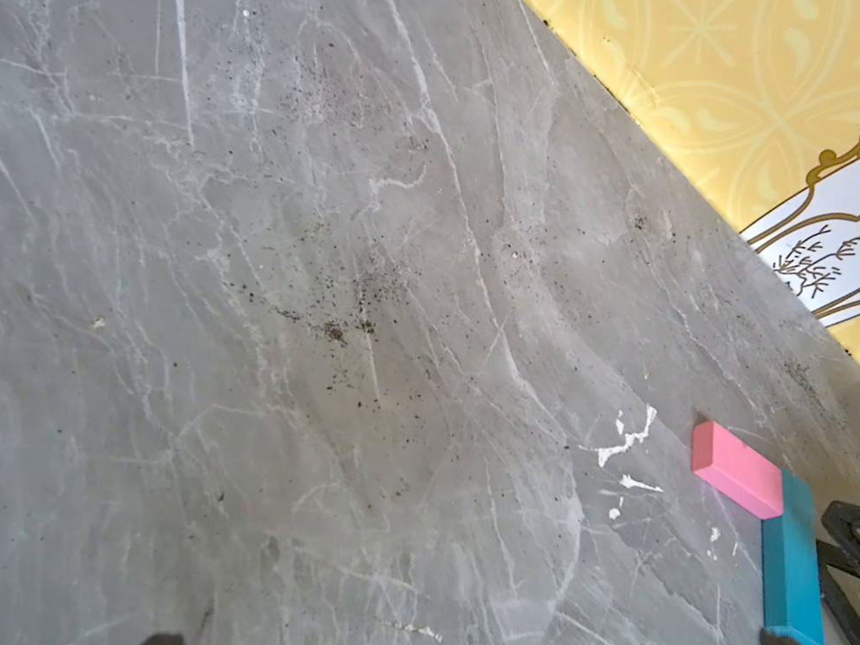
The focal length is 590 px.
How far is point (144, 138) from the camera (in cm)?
23.3
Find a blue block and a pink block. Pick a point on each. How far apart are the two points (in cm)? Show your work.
Blue block: at (790, 534), depth: about 33.3 cm
Pink block: at (727, 465), depth: about 32.7 cm
Gap in the image plane: about 5.5 cm
Depth gap = 33.3 - 32.7 = 0.6 cm
Straight-line distance = sqrt(gap in the image plane^2 + depth gap^2) = sqrt(5.5^2 + 0.6^2) = 5.5 cm
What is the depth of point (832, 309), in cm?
52.8
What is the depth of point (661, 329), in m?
0.37
